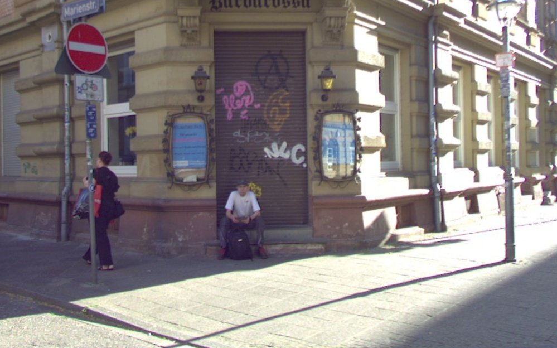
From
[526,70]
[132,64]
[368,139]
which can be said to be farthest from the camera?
[526,70]

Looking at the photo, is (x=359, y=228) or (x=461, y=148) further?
(x=461, y=148)

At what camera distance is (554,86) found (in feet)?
60.6

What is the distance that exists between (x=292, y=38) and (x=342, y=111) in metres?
1.43

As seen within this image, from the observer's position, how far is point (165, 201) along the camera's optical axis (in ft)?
27.3

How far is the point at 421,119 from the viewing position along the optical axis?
10839 millimetres

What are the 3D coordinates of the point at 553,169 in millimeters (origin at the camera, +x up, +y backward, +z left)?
(138, -18109, -8602)

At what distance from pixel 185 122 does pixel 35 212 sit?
408cm

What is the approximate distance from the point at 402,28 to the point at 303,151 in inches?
120

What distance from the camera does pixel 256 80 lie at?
892cm

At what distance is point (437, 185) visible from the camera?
10.8 metres

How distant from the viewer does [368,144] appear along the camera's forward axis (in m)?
9.05

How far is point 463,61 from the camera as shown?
1297 cm

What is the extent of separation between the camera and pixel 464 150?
13.1m

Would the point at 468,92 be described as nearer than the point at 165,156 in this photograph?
No

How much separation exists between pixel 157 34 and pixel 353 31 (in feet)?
10.1

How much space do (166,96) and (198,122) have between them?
0.62m

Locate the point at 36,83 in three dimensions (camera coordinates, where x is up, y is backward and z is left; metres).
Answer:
(1.73, -10.56, 4.75)

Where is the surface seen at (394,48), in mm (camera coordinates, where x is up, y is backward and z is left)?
(2314, -10645, -2187)

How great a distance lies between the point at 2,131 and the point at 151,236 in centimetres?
598

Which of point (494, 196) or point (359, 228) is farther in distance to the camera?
point (494, 196)

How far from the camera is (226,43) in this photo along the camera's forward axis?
8.81 metres

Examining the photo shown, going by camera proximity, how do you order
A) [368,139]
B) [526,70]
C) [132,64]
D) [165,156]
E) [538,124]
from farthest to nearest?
[538,124]
[526,70]
[132,64]
[368,139]
[165,156]
